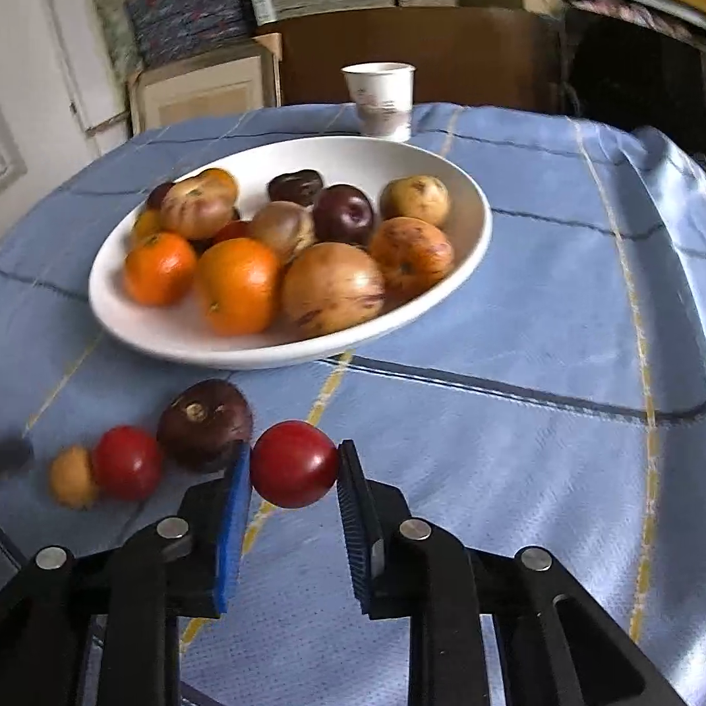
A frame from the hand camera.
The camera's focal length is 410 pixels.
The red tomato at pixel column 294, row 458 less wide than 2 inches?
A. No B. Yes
B
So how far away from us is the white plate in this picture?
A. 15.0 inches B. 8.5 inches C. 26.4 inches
B
